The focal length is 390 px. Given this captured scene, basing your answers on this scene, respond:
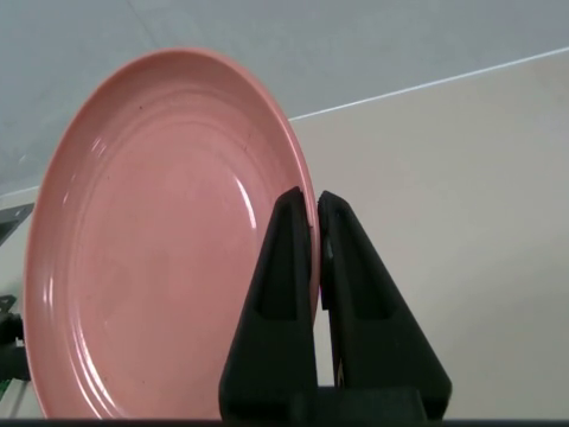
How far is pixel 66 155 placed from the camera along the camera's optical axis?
181mm

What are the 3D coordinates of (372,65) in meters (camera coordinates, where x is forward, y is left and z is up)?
(0.577, -0.131, 0.221)

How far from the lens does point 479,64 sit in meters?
0.532

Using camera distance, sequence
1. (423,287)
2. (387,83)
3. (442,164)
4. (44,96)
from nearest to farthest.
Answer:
(423,287) → (442,164) → (387,83) → (44,96)

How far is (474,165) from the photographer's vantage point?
421mm

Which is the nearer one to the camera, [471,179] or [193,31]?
[471,179]

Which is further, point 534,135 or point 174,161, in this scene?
point 534,135

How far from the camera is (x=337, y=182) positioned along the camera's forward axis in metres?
0.508

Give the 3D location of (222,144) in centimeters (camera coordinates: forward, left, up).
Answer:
(15.4, 2.5, 2.8)

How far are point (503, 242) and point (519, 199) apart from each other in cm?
5.4

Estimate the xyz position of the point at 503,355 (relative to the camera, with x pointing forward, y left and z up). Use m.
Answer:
(0.280, -0.158, -0.103)

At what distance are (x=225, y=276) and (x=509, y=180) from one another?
0.348 metres

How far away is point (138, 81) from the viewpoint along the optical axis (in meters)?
0.164

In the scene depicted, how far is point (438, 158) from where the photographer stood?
1.490 feet

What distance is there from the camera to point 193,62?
15.0 cm

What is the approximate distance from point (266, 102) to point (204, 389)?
107 millimetres

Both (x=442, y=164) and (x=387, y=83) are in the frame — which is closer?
(x=442, y=164)

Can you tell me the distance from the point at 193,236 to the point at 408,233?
0.290m

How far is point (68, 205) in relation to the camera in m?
0.187

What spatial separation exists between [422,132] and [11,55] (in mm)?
780

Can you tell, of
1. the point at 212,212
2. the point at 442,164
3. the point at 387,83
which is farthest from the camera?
the point at 387,83

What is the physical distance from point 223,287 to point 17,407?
0.511 metres

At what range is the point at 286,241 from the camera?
9.9cm
